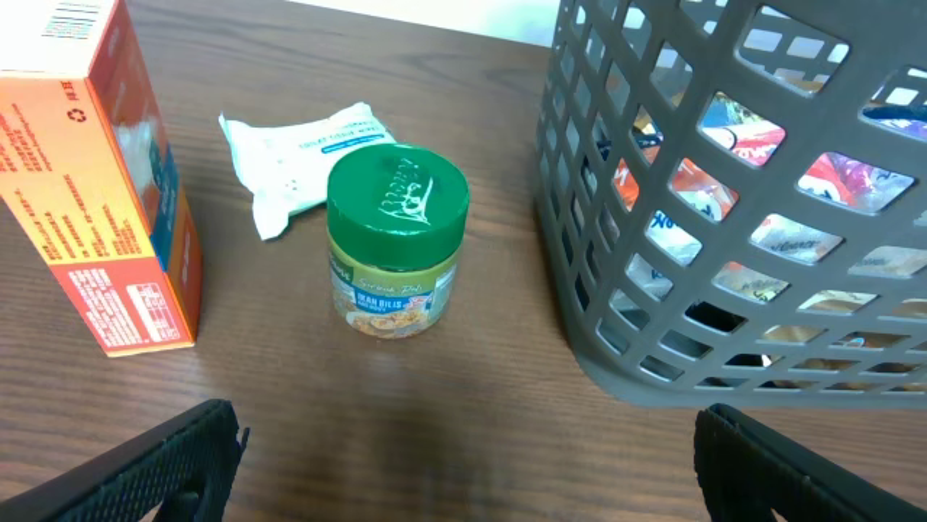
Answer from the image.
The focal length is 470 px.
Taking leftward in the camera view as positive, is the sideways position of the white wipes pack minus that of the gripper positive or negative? positive
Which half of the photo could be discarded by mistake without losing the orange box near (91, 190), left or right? right
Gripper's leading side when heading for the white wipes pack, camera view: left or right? left
